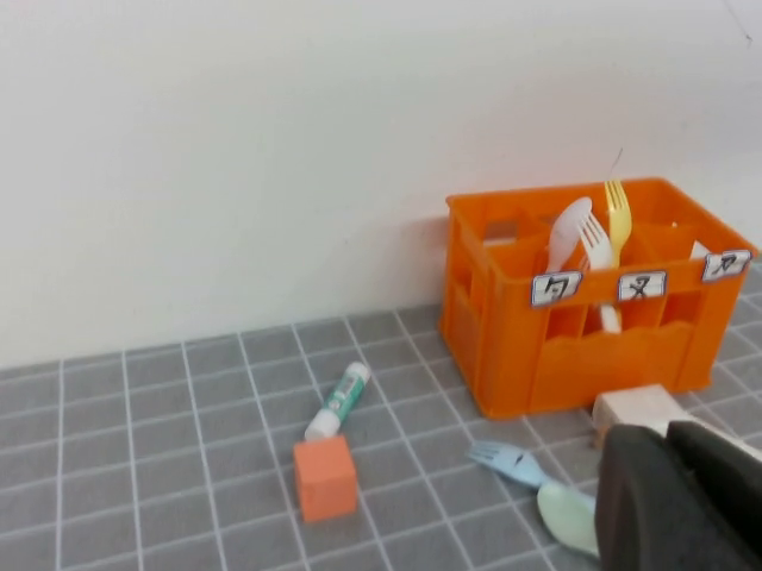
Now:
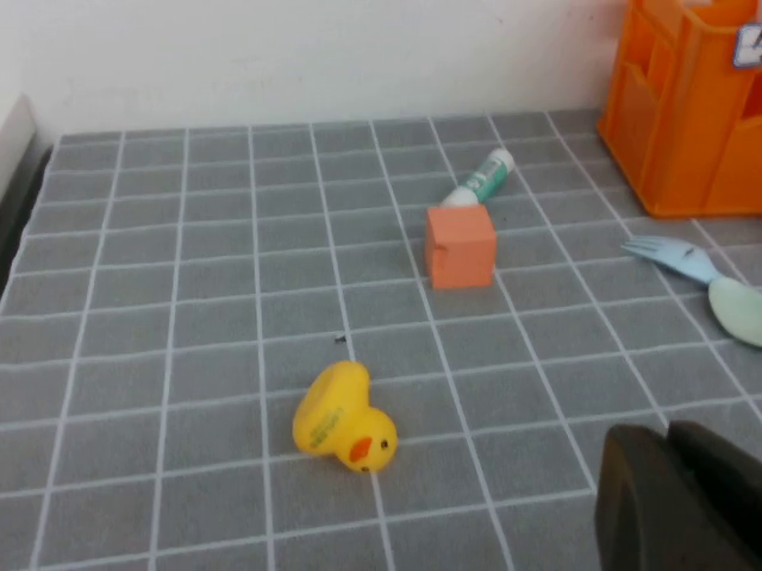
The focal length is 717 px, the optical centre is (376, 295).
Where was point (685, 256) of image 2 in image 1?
[516, 463]
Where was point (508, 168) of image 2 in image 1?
[365, 380]
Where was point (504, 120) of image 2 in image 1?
[359, 323]
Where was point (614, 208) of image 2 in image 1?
[458, 411]
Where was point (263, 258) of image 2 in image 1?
[143, 507]
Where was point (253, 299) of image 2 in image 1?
[135, 556]
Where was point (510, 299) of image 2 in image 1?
[373, 523]
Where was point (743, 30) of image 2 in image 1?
[535, 280]
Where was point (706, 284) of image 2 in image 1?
[536, 489]
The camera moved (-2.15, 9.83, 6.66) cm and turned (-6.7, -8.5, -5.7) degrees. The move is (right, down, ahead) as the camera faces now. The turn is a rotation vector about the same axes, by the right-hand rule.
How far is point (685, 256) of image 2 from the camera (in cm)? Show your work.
Match in image 1: (516, 463)
Lens distortion: small
With the camera's turn undone = (516, 463) rotated by (6.7, 8.5, 5.7) degrees = (612, 400)
Parallax in y = 400 - 256 = 144 px
Pixels from centre = 400 - 295 = 105 px
Depth = (focal length * move down - pixels from centre * move ahead) / parallax = (717 * 9.83 - 105 * 6.66) / 144 = (7048.11 - 699.3) / 144 = 6348.81 / 144 = 44.1 cm
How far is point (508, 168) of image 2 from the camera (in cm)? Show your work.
Match in image 1: (365, 380)
Lens distortion: small
With the camera's turn undone = (365, 380) rotated by (6.7, 8.5, 5.7) degrees = (467, 300)
Parallax in y = 300 - 168 = 132 px
Pixels from centre = 300 - 295 = 5 px
Depth = (focal length * move down - pixels from centre * move ahead) / parallax = (717 * 9.83 - 5 * 6.66) / 132 = (7048.11 - 33.3) / 132 = 7014.81 / 132 = 53.1 cm
